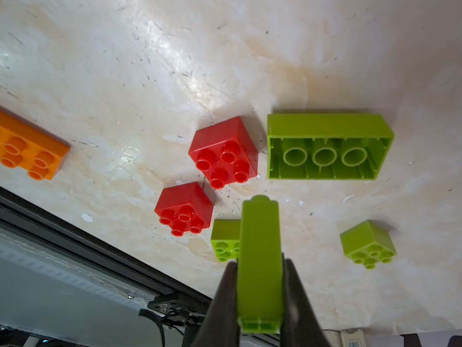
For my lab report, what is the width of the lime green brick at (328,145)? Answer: Approximately 36 millimetres.
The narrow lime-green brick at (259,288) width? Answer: Something like 16 millimetres.
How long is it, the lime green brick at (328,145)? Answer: It's 64 millimetres long.
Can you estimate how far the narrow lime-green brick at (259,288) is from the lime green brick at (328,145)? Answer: Just about 74 millimetres.
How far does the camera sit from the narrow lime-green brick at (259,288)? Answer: I'd say 73 millimetres.
